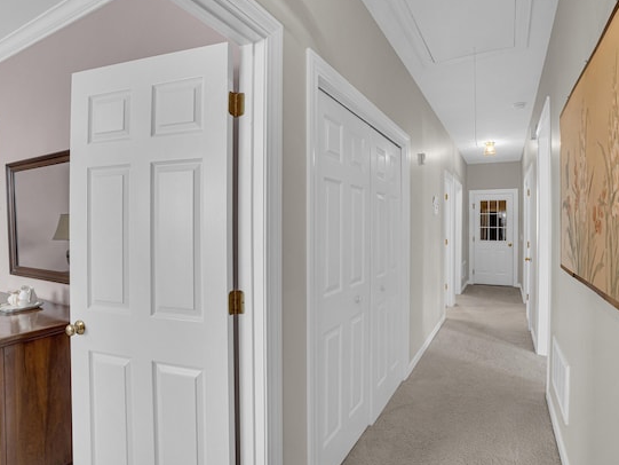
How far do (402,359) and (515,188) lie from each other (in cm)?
639

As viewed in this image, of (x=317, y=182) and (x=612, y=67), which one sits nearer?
(x=612, y=67)

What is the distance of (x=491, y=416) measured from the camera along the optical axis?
8.90 ft

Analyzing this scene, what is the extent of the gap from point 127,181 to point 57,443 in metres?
1.46

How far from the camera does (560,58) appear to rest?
240cm

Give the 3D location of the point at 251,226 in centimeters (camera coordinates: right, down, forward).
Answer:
(-21, -2, 139)

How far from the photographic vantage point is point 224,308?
1396mm

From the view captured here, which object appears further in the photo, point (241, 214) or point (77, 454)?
point (77, 454)

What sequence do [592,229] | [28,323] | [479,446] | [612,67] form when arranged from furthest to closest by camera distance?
[479,446] > [28,323] > [592,229] > [612,67]

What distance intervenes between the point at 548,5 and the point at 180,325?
286 cm

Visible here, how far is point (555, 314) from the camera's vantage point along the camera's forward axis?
8.47ft

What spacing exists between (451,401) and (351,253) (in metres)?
1.55

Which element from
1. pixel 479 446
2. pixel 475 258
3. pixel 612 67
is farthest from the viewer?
pixel 475 258

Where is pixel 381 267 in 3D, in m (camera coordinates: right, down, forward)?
(0.51, 0.25, 2.78)

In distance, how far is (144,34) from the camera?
1.81 metres

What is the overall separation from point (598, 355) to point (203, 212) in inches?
59.6

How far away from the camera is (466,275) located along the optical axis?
839 cm

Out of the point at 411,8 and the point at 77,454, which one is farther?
the point at 411,8

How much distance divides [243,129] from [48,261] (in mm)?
1763

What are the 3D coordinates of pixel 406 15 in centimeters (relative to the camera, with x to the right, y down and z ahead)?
(63, -141, 254)

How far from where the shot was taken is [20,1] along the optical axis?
6.91 ft

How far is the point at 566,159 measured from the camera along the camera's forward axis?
6.43 feet

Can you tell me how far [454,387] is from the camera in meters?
3.19
